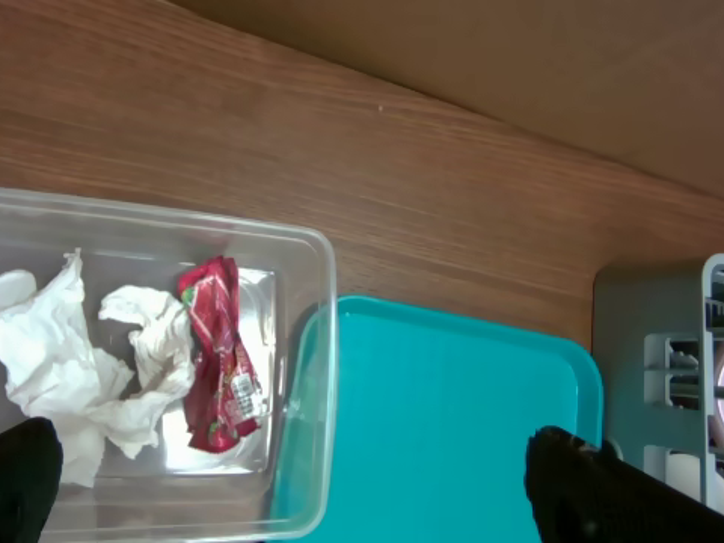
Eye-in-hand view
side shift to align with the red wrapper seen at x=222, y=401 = 0.052 m to the left
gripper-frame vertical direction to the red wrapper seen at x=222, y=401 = down
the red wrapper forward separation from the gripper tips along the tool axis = 0.197 m
